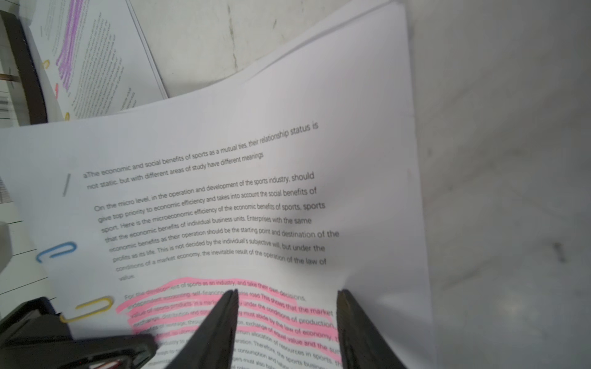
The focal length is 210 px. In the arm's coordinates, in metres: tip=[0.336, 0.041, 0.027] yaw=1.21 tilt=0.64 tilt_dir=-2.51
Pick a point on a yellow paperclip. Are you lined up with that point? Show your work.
Yellow paperclip: at (107, 299)
Going straight down, the gripper lands at: (304, 284)
Offset right in the picture: about -0.146 m
Offset up in the picture: about -0.039 m
Picture right, in the arm's axes = (cos(yaw), sin(yaw)) = (cos(1.21), sin(1.21)) = (0.353, 0.936)
Picture up, in the arm's axes = (-sin(yaw), cos(yaw)) = (-0.936, 0.353)
Move = offset right * picture right + offset up * picture up = -0.146 * (0.353, 0.936) + (-0.039) * (-0.936, 0.353) = (-0.015, -0.150) m
New position = tip + move = (0.336, 0.041) + (-0.015, -0.150) = (0.321, -0.109) m
Length of the move = sqrt((-0.015)^2 + (-0.150)^2) = 0.151 m
Lined up (within 0.02 m)? 0.151 >= 0.02, so no
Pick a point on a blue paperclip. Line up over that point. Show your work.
Blue paperclip: at (68, 244)
Going straight down, the gripper lands at: (304, 284)
Offset right in the picture: about -0.163 m
Offset up in the picture: about 0.002 m
Picture right, in the arm's axes = (cos(yaw), sin(yaw)) = (cos(1.21), sin(1.21)) = (0.353, 0.936)
Picture up, in the arm's axes = (-sin(yaw), cos(yaw)) = (-0.936, 0.353)
Move = offset right * picture right + offset up * picture up = -0.163 * (0.353, 0.936) + 0.002 * (-0.936, 0.353) = (-0.059, -0.152) m
New position = tip + move = (0.336, 0.041) + (-0.059, -0.152) = (0.277, -0.111) m
Length of the move = sqrt((-0.059)^2 + (-0.152)^2) = 0.163 m
Lined up to begin with (within 0.02 m)? 0.163 >= 0.02, so no
